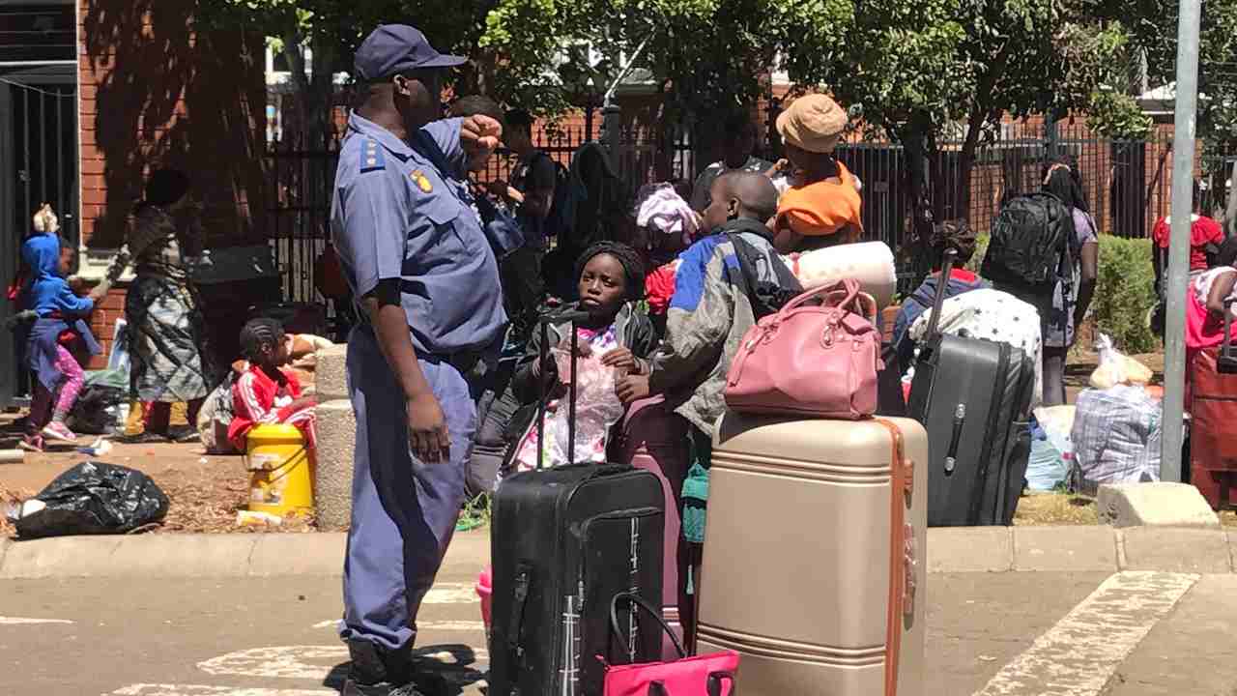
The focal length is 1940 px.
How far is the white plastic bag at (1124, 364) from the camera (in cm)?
1026.6
